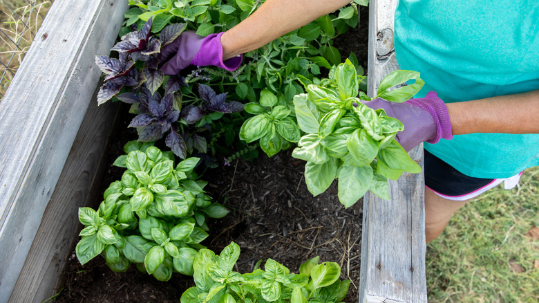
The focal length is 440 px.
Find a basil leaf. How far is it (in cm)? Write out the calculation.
Location: (400, 90)
Endpoints: (376, 93), (422, 79)
Apparent size = sqrt((422 - 376)^2 + (93 - 79)^2) = 48 px
True size: about 6.7 cm
Distance = focal length * true size / apparent size = 440 * 6.7 / 48 = 61.4 cm
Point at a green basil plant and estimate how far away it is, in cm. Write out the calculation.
Location: (149, 214)
Endpoints: (81, 263), (197, 162)
Apparent size = sqrt((197 - 81)^2 + (263 - 162)^2) = 154 px
True size: about 29.1 cm
Distance = focal length * true size / apparent size = 440 * 29.1 / 154 = 83.1 cm
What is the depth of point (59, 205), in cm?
92.5
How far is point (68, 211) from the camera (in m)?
0.958
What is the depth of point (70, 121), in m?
0.882
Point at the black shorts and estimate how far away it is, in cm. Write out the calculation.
Location: (457, 180)
Endpoints: (425, 173), (512, 187)
Apparent size = sqrt((512 - 425)^2 + (187 - 173)^2) = 88 px
True size: about 18.1 cm
Distance = focal length * true size / apparent size = 440 * 18.1 / 88 = 90.5 cm
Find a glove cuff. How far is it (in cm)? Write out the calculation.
Location: (436, 115)
Endpoints: (426, 95), (448, 139)
Apparent size = sqrt((448 - 426)^2 + (139 - 95)^2) = 49 px
True size: about 7.7 cm
Distance = focal length * true size / apparent size = 440 * 7.7 / 49 = 69.1 cm
